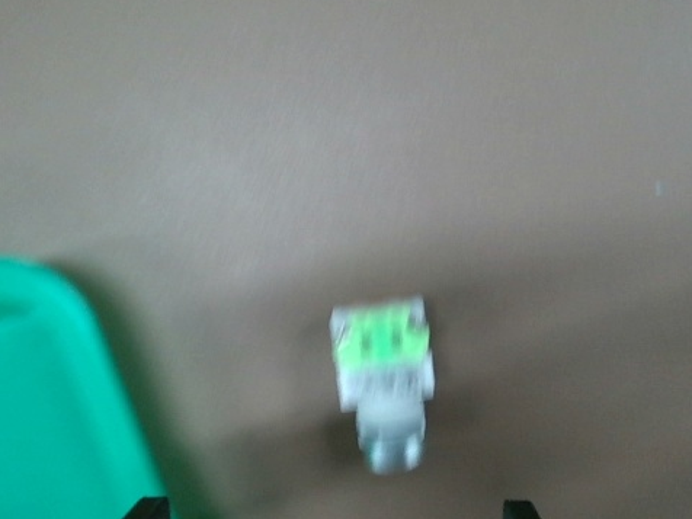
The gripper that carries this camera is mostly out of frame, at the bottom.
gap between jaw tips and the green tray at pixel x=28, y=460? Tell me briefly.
Around 16.2 cm, I'd say.

